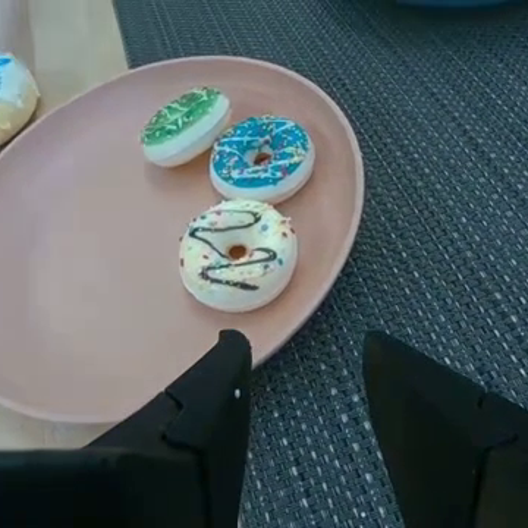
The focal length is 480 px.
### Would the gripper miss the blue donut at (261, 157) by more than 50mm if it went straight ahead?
No

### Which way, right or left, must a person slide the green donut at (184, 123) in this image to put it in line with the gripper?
Right

